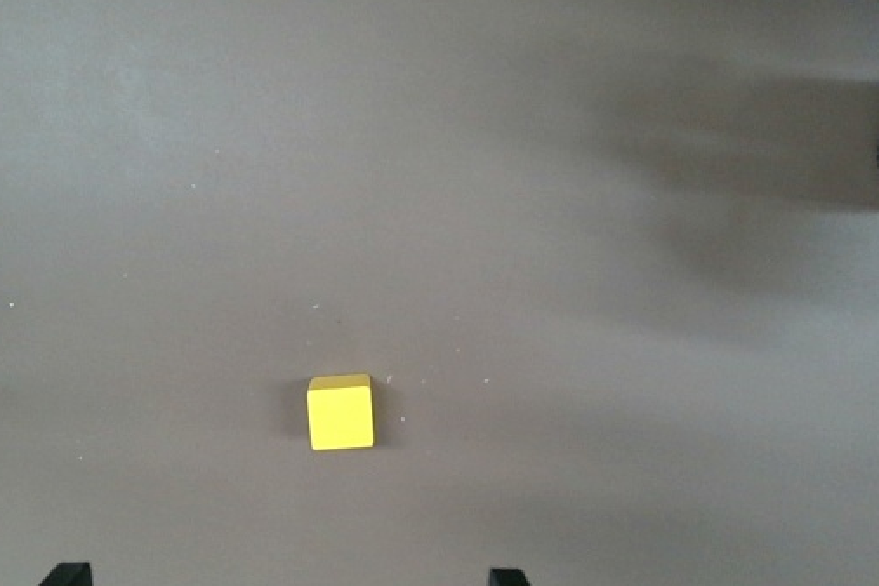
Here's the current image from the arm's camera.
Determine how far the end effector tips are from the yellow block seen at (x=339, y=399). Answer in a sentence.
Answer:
From the end effector fingertips to the yellow block seen at (x=339, y=399) it is 361mm.
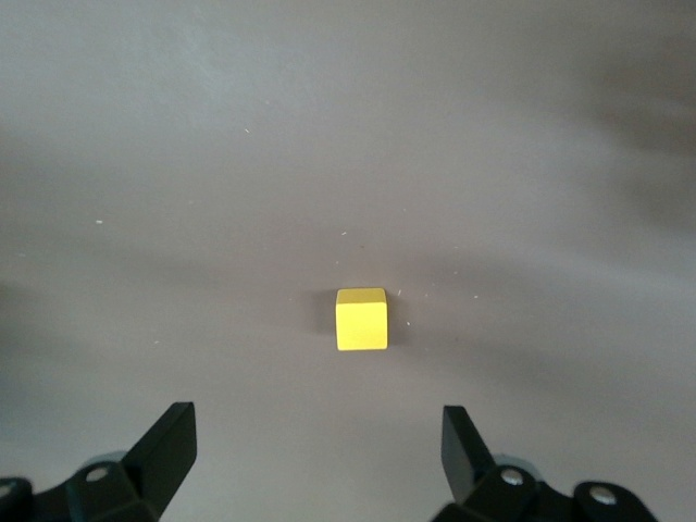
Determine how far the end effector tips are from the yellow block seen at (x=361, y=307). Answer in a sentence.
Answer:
From the end effector fingertips to the yellow block seen at (x=361, y=307) it is 243mm.
